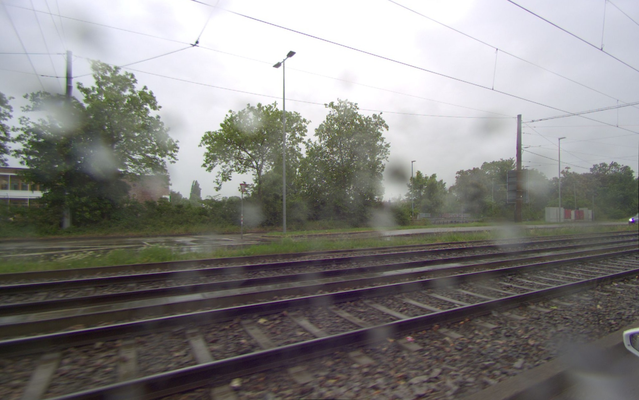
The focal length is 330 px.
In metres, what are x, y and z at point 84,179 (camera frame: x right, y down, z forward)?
(-16.12, -1.47, 22.28)

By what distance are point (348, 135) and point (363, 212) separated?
8584 millimetres

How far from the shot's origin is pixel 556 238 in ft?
50.2

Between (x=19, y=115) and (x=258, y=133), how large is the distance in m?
16.7

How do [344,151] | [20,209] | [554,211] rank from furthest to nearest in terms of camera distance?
[344,151], [554,211], [20,209]

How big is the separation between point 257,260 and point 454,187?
60.3 metres

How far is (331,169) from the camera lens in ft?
134

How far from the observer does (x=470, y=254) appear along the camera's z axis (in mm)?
9537

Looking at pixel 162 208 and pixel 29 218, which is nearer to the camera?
pixel 29 218

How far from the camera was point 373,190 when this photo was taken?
35.4 meters

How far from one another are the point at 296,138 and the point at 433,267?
23.5 meters

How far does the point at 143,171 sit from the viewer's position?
27.2 meters

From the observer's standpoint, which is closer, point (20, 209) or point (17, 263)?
point (17, 263)

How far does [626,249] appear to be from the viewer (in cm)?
1112

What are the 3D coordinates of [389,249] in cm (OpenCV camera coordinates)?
(204, 139, 996)

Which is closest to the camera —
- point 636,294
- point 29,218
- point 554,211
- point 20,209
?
point 636,294

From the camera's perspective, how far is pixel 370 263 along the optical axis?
753cm

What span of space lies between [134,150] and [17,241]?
333 inches

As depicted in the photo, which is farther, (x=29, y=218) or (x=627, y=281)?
(x=29, y=218)

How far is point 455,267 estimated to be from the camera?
7.68 meters

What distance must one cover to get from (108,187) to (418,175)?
41639mm

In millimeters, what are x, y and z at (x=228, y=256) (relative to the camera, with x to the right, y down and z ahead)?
(-2496, 1370, 8722)

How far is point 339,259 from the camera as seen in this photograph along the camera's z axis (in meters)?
8.94
